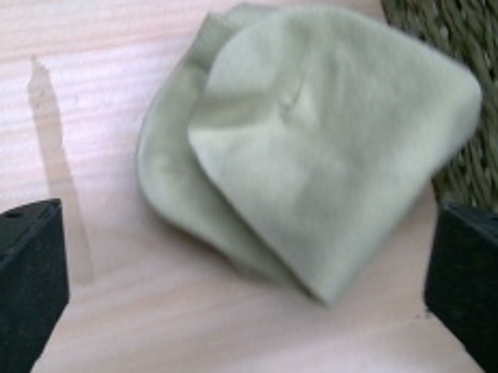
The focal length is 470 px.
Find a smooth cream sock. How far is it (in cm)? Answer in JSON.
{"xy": [335, 117], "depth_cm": 14.5}
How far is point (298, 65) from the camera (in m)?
0.148
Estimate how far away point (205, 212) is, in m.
0.164
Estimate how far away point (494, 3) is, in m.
0.144
